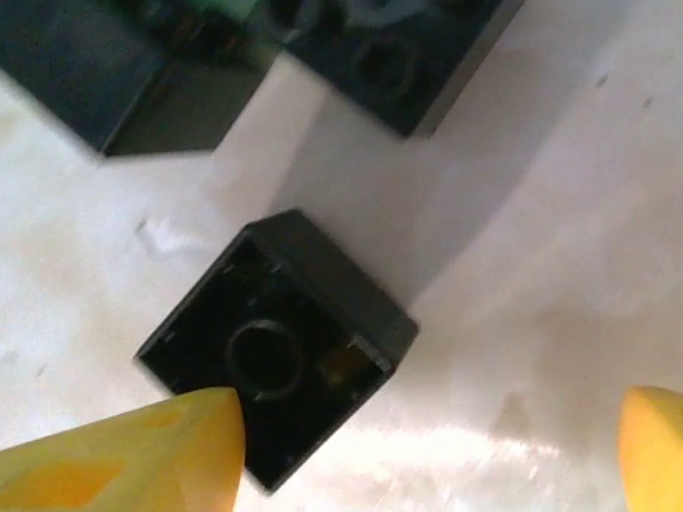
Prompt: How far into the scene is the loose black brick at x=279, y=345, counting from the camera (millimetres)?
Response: 96 millimeters

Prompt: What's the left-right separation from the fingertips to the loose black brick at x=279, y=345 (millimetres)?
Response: 24 millimeters left

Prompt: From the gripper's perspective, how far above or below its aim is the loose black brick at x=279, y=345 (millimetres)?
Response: 8 millimeters up

